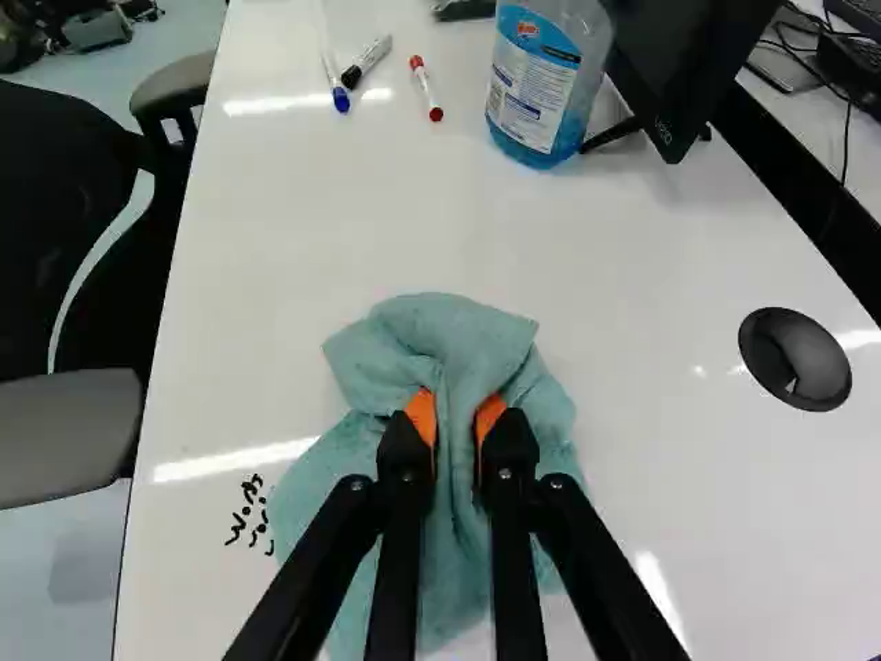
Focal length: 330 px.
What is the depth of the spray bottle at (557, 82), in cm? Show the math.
Real span ≈ 10.2 cm
Endpoints: (491, 76), (599, 87)
Span in pixels = √((599 - 491)² + (87 - 76)²) = 109 px
Depth = focal length · real span / span in pixels = 330 · 10.2 / 109 = 30.9 cm
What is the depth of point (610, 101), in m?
0.401
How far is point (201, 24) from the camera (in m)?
2.139
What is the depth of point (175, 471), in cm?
22.1
